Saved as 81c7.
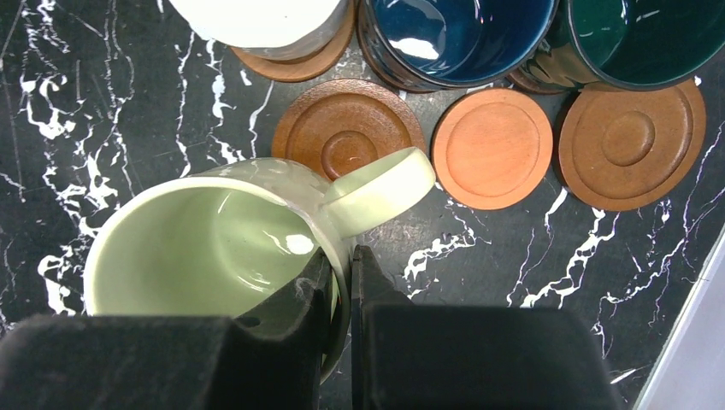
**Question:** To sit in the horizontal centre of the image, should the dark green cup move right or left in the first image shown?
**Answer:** left

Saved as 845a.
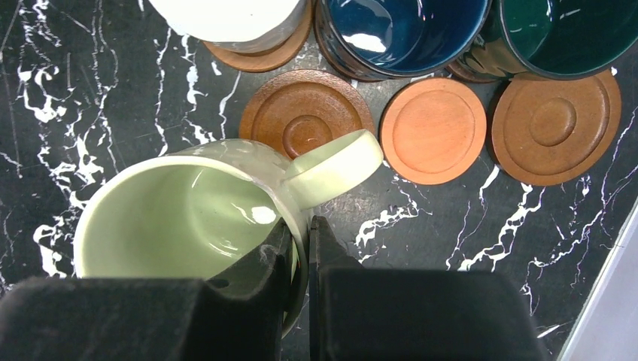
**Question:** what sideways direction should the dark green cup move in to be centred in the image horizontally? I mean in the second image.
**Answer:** left

